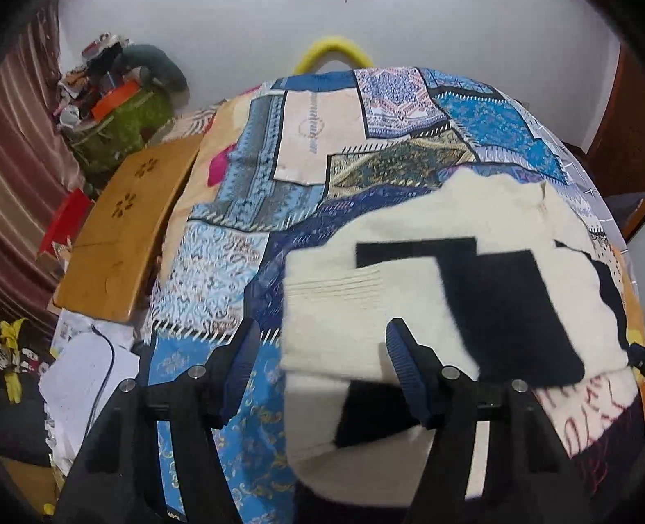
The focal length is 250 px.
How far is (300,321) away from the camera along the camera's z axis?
0.161 m

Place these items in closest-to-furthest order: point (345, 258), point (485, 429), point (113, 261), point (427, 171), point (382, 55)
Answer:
point (485, 429)
point (345, 258)
point (427, 171)
point (113, 261)
point (382, 55)

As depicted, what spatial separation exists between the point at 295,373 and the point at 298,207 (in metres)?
0.250

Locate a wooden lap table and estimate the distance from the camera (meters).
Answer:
(124,229), 0.404 meters

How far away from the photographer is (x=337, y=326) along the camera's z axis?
0.157m

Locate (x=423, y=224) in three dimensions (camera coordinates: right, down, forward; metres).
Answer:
(0.088, -0.033, 0.205)

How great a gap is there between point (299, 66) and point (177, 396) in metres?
1.430

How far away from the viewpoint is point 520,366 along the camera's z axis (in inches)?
4.36

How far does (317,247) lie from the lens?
207 mm

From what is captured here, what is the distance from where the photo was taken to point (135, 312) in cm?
33.0

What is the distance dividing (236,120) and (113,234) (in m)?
0.369

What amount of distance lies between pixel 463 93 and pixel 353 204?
479 millimetres

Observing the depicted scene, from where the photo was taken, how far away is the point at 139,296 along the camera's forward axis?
341 mm

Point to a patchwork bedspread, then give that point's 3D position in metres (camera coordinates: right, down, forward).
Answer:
(247, 225), at (-0.098, -0.049, 0.320)

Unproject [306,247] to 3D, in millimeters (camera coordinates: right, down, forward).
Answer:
(-16, -15, 251)

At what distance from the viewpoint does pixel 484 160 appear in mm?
280

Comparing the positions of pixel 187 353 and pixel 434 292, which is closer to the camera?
pixel 434 292

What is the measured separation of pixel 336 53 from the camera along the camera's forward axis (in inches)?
37.88

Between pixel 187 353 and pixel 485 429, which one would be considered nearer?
pixel 485 429
